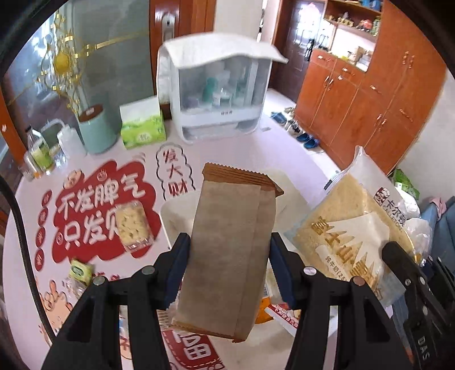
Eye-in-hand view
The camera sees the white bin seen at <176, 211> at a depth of 30 centimetres.
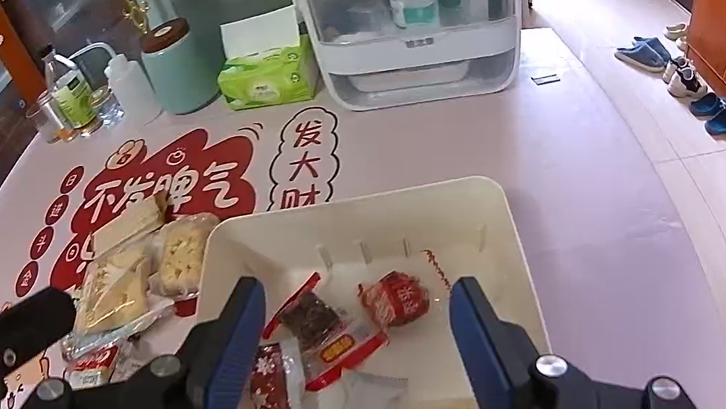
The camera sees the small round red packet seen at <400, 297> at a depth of 32 centimetres.
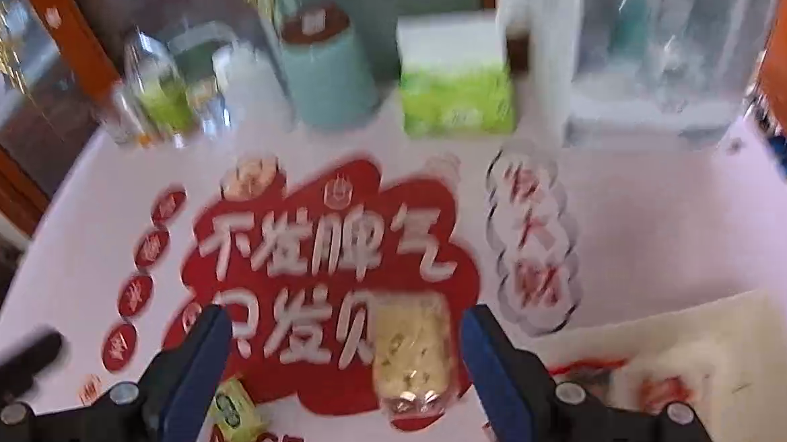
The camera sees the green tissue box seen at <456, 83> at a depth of 44 centimetres.
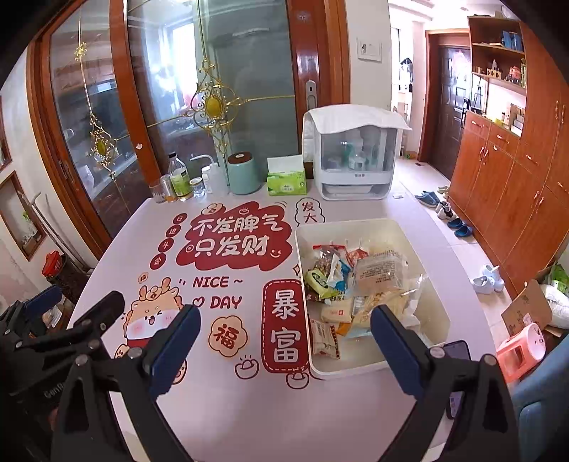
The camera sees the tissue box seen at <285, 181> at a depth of 70 centimetres.
